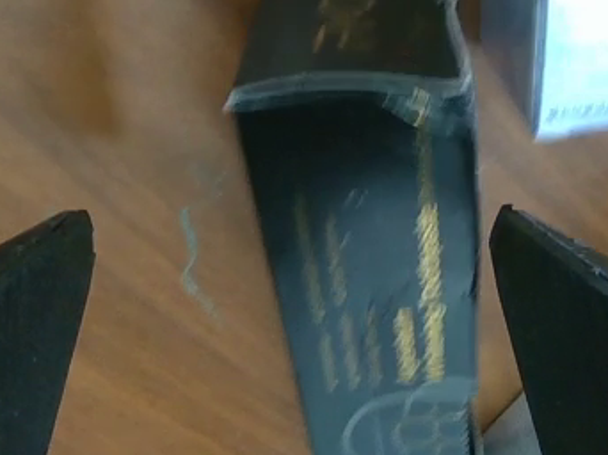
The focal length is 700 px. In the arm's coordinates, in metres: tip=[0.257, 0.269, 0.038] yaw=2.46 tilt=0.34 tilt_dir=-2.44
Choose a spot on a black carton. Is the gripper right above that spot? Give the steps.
Black carton: at (379, 285)
Going straight down, the gripper lands at: (290, 219)
Gap right in the picture ≈ 0.017 m
Gap up in the picture ≈ -0.003 m
Picture right, in the arm's axes = (cos(yaw), sin(yaw)) = (cos(2.46), sin(2.46)) = (-0.777, 0.630)
Picture up, in the arm's axes = (-sin(yaw), cos(yaw)) = (-0.630, -0.777)
Move = gap right × picture right + gap up × picture up = 0.017 × (-0.777, 0.630) + (-0.003) × (-0.630, -0.777) = (-0.011, 0.013) m
Goal = tip + move = (0.257, 0.269) + (-0.011, 0.013) = (0.246, 0.282) m
Length of the move = √((-0.011)² + 0.013²) = 0.017 m
Lined up (within 0.02 m)? 0.017 < 0.02, so yes
